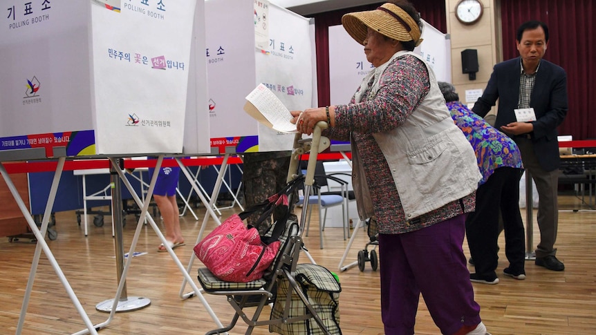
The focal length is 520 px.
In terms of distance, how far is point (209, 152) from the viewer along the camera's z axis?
264 cm

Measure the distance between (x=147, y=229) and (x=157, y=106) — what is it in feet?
15.1

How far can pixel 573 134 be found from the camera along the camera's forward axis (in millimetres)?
9180

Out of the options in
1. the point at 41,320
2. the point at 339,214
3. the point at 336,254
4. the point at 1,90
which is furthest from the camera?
the point at 339,214

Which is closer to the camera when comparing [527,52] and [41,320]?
[41,320]

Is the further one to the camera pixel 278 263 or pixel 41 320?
pixel 41 320

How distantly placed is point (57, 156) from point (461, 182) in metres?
1.48

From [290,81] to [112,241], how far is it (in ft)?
11.8

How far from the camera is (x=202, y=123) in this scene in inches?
103

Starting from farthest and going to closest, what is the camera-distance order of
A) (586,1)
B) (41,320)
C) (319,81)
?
(319,81)
(586,1)
(41,320)

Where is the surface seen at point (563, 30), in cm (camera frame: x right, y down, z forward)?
(467, -241, 912)

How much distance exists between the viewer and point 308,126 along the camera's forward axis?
1.60 metres

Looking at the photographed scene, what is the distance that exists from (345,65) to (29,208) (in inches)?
170

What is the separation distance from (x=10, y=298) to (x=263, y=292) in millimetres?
2510

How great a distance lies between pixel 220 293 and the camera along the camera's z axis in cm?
163

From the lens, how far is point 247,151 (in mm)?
2729

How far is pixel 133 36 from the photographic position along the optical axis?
215cm

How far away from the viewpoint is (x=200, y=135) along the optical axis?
2643 millimetres

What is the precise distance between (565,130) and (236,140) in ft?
27.0

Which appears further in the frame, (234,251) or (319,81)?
(319,81)

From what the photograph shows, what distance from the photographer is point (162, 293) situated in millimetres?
3336

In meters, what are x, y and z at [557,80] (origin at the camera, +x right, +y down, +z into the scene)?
(1.73, -0.58, 3.45)

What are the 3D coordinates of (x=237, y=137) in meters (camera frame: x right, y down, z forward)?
(-0.33, -0.17, 2.81)
